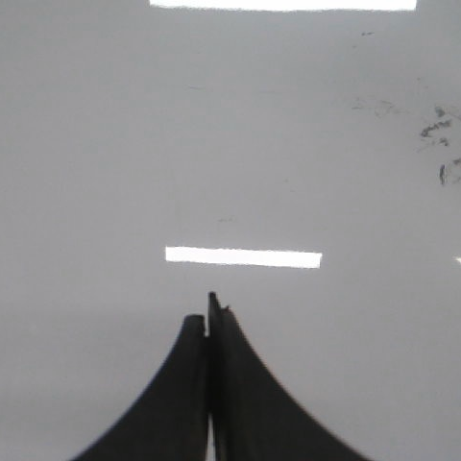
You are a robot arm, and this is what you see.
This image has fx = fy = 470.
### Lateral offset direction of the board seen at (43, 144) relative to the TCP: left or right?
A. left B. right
A

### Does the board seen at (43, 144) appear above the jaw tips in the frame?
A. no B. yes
B

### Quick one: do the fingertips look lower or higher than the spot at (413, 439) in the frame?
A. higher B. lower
A

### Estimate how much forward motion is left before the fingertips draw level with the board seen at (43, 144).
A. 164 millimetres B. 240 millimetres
B

